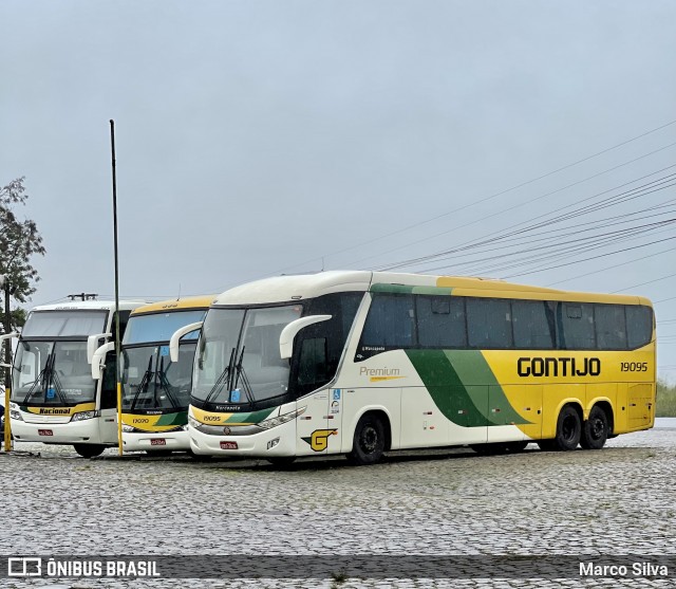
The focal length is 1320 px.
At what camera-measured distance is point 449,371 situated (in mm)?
27422

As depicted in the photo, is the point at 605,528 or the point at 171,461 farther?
the point at 171,461

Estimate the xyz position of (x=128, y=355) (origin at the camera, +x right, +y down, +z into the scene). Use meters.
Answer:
(-4.61, 1.35, 28.92)

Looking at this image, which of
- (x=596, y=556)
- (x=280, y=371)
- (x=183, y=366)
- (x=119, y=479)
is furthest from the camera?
(x=183, y=366)

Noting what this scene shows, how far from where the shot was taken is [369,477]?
72.8 ft

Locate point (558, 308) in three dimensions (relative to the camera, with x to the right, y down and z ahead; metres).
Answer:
(5.21, 0.32, 31.11)

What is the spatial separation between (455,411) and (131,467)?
24.3 feet

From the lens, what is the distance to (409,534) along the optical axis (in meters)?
13.0

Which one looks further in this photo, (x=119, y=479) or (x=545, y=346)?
(x=545, y=346)

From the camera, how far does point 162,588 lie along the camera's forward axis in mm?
9773

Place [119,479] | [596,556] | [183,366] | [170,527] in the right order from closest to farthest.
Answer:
1. [596,556]
2. [170,527]
3. [119,479]
4. [183,366]

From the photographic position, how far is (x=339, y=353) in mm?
24500

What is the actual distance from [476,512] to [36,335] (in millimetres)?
17559

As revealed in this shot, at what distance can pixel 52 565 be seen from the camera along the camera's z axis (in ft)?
35.7

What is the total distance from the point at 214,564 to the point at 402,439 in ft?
50.4

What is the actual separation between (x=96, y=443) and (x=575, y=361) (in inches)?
449

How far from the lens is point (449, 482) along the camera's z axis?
68.6ft

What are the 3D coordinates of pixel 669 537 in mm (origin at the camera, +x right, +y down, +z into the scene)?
(3268, 2398, 12984)

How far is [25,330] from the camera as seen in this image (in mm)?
31031

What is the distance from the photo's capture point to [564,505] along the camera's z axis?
1642cm

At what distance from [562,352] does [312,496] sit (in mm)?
14750

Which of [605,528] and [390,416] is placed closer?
[605,528]

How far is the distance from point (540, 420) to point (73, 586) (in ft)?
70.5
